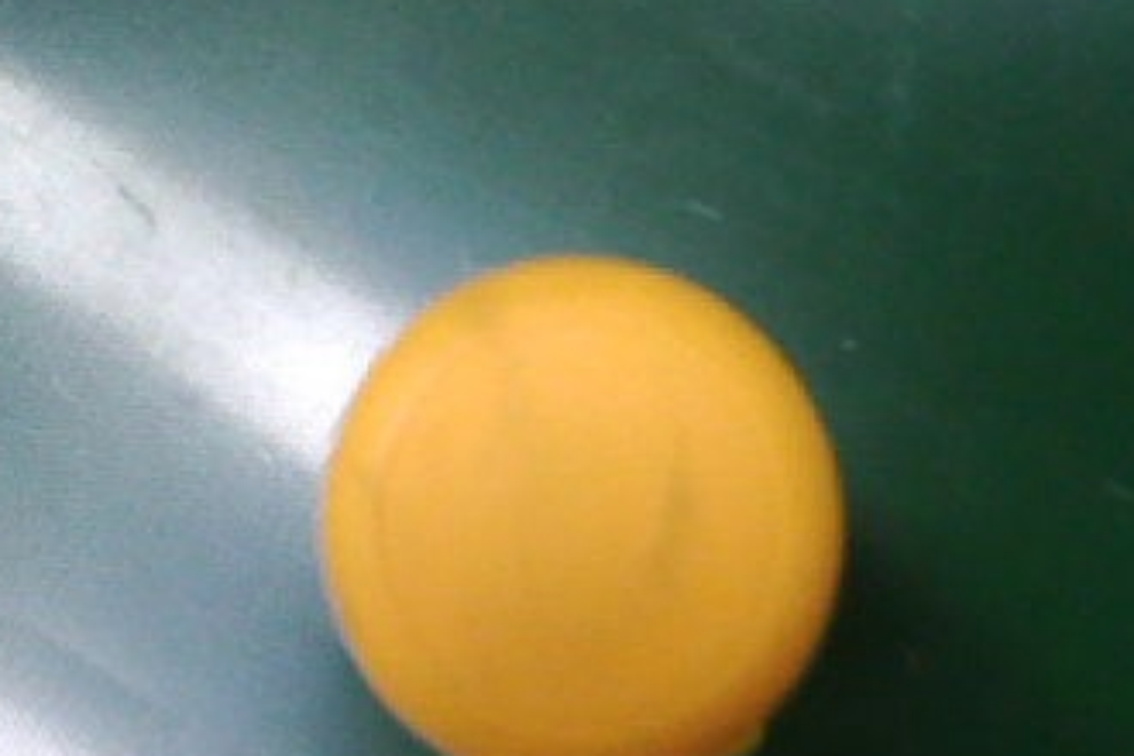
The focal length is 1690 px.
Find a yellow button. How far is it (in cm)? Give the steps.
Position in the image: (582, 482)
Edges: (324, 525), (843, 525)
Apparent size = 843 − 324 = 519 px
Actual size ≈ 3.9 cm
Distance from the camera = focal length × actual size / apparent size = 1690 × 3.9 / 519 = 12.7 cm
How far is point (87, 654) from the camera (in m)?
0.196
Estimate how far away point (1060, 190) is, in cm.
19.2
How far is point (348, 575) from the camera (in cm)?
12.8
